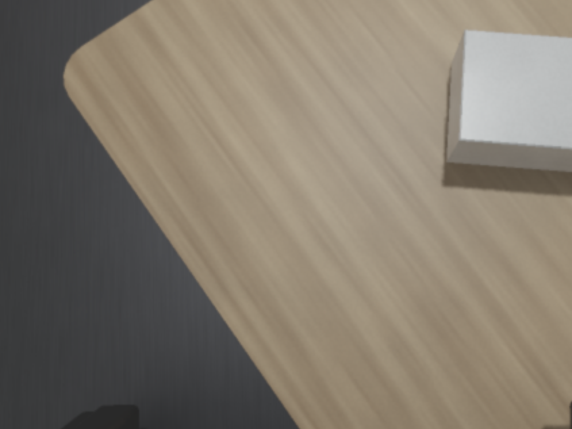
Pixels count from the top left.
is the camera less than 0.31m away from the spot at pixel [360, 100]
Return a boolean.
True
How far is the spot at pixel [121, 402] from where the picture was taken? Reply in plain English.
Seen from the camera, the spot at pixel [121, 402] lies at a depth of 0.193m.
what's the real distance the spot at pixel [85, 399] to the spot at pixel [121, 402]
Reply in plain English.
Straight-line distance, the spot at pixel [85, 399] to the spot at pixel [121, 402]: 0.009m.
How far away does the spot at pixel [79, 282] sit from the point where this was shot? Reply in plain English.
Judging by eye, the spot at pixel [79, 282] is 0.200m from the camera.
